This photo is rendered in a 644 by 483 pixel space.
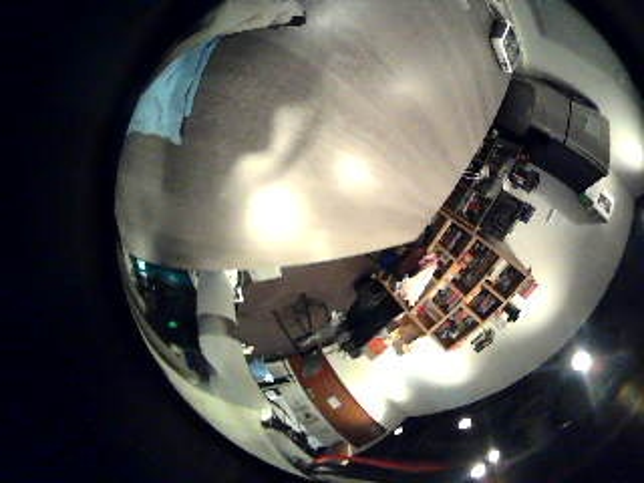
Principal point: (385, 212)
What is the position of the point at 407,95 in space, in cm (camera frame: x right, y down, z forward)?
(3.4, -18.7, 20.2)

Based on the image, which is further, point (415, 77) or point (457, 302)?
point (457, 302)

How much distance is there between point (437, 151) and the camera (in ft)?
1.08

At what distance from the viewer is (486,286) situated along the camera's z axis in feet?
4.70

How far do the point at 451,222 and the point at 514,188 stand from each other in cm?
88.2

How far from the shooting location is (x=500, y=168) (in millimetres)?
1625

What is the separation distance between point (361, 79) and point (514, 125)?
1264 millimetres

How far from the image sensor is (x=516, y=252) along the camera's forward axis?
1.50 meters

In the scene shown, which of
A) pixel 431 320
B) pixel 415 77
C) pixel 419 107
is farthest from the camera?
pixel 431 320

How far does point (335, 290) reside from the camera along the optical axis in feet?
6.08

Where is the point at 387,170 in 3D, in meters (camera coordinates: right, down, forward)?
(0.002, -0.077, 0.268)

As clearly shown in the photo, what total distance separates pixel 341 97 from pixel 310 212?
0.17 meters

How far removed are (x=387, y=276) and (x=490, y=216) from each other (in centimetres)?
168.3

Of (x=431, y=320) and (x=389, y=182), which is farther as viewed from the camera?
(x=431, y=320)

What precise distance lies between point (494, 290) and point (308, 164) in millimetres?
1985

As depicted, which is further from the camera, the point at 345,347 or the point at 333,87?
the point at 345,347

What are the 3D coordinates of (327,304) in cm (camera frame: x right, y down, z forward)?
(-87.6, 135.9, 192.2)

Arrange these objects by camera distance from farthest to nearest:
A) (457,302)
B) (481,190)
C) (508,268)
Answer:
(481,190), (457,302), (508,268)

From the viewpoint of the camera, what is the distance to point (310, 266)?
1355 millimetres

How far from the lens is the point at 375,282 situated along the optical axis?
6.673 feet

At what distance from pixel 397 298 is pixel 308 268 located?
1.37 m

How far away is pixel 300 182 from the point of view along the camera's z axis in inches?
7.21

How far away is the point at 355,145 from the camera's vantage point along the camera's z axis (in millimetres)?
204
